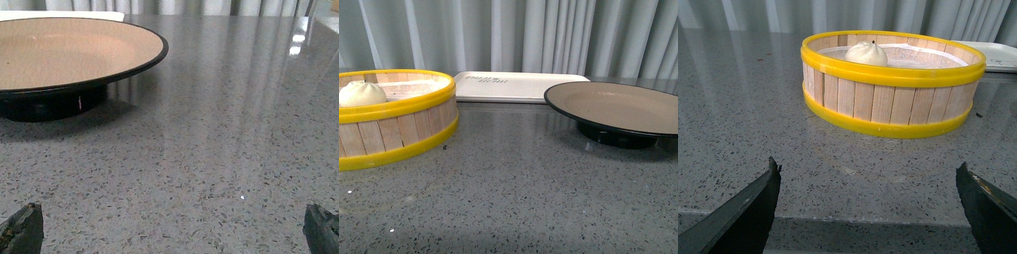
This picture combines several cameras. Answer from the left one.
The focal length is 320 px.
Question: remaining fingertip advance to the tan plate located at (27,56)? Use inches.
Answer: ~10.0in.

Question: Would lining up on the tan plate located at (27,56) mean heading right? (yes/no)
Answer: No.

